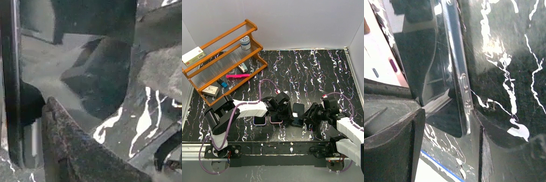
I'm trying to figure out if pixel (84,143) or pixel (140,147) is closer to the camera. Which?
Pixel (84,143)

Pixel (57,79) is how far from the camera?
155 mm

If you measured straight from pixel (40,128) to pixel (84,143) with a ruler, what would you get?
59 mm

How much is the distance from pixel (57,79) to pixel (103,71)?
30 mm

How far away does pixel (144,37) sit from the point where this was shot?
194 mm

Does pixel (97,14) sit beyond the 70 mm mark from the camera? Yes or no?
Yes

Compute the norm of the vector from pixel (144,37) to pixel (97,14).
43 mm

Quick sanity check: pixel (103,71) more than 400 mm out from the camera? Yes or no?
No

